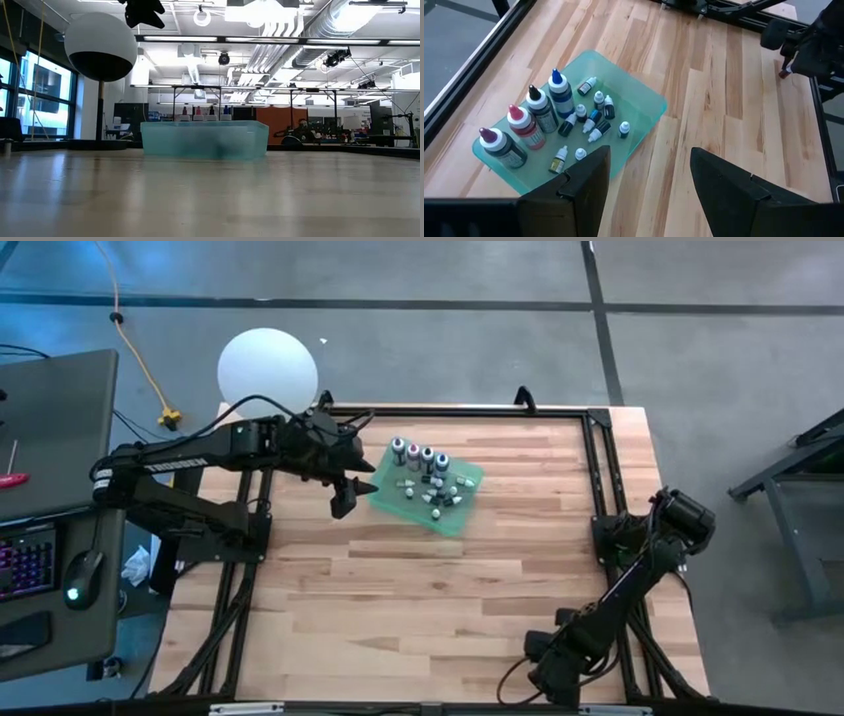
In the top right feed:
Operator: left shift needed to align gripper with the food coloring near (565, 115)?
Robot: yes
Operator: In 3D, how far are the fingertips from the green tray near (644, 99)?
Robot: 0.310 m
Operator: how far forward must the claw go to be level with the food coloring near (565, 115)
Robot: 0.267 m
